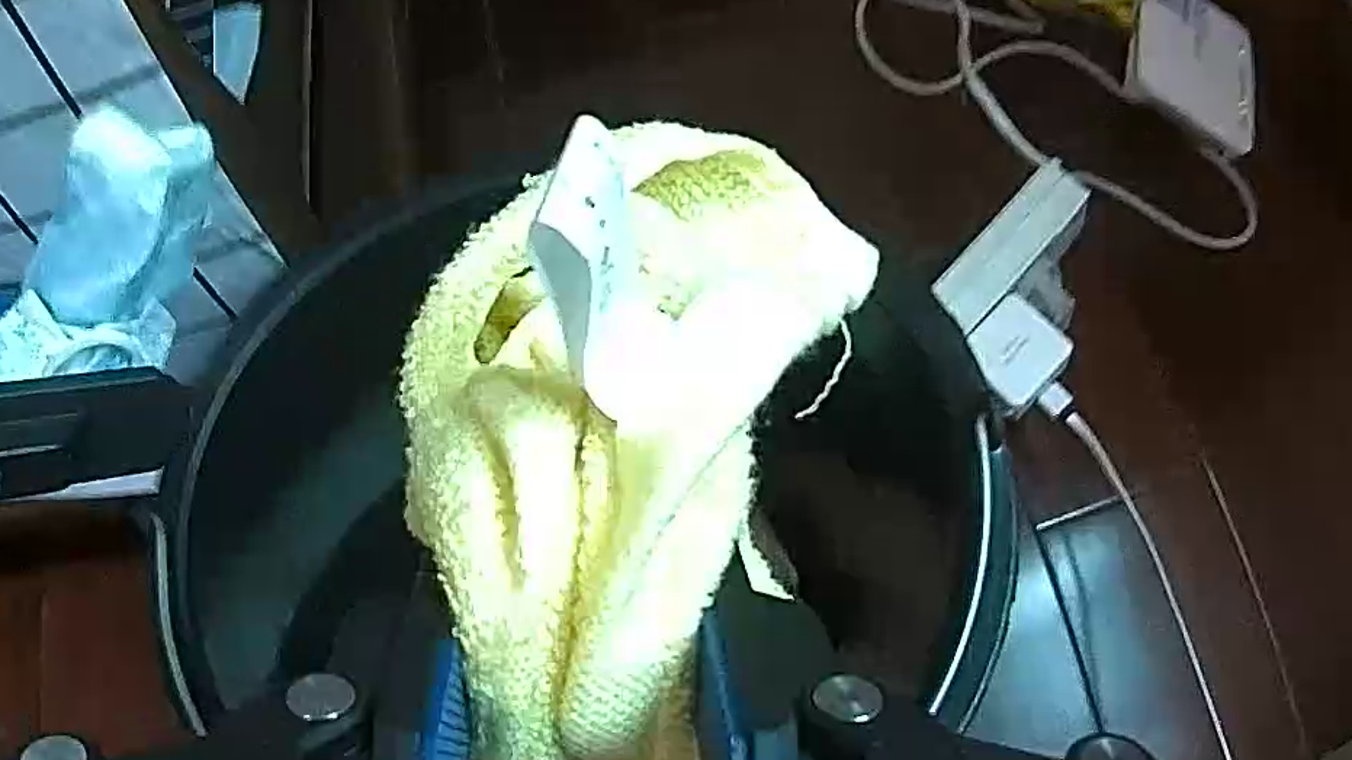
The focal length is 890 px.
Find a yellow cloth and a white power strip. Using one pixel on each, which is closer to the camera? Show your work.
Yellow cloth: pixel (607, 454), depth ≈ 9.9 cm
White power strip: pixel (1011, 249), depth ≈ 44.2 cm
Compare the depths: 9.9 < 44.2
Closer: yellow cloth
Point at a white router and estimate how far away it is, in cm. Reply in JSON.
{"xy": [1197, 60], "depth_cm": 52.6}
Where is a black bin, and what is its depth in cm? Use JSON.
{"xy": [985, 571], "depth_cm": 19.4}
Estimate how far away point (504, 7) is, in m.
0.718
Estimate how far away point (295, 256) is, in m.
0.302
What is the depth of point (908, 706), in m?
0.077
